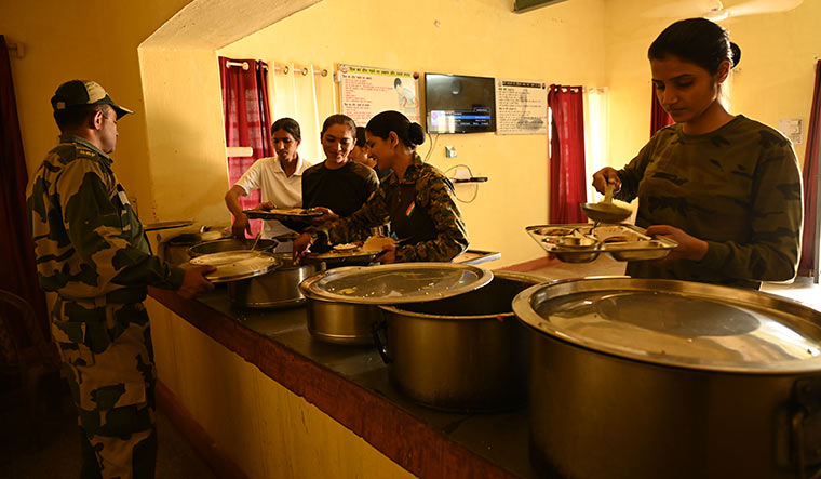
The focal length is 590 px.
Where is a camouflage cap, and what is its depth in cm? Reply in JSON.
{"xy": [83, 96], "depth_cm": 212.3}
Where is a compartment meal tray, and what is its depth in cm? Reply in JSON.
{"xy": [600, 242], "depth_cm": 121.2}
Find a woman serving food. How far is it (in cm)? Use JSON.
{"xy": [712, 172], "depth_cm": 155.4}
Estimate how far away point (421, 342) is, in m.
1.178
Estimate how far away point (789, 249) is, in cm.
142.9
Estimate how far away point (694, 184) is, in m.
1.589
